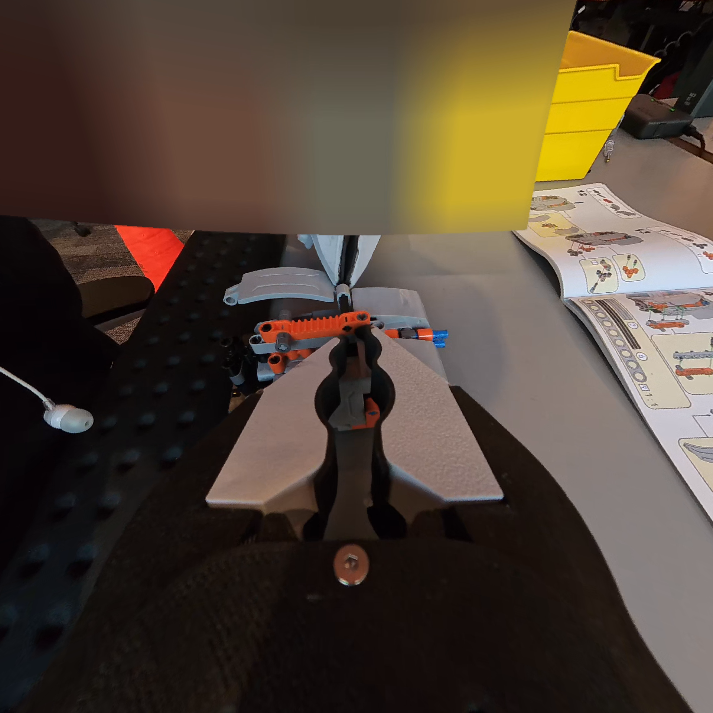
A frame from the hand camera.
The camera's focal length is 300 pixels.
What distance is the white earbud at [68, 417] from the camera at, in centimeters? In camera coordinates, the white earbud at [68, 417] has a depth of 16.4 centimeters.
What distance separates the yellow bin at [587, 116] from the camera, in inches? The camera sees the yellow bin at [587, 116] at a depth of 11.9 inches.
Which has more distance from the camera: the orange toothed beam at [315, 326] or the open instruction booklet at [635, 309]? Checking the open instruction booklet at [635, 309] against the orange toothed beam at [315, 326], the farther from the camera turns out to be the open instruction booklet.
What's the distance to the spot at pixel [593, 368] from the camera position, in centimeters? The estimated depth of the spot at pixel [593, 368] from the camera is 19.4 centimeters.
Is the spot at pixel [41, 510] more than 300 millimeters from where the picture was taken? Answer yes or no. No
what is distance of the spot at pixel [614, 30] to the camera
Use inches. Relative to the camera, the spot at pixel [614, 30] sits at a depth of 83.2 inches.
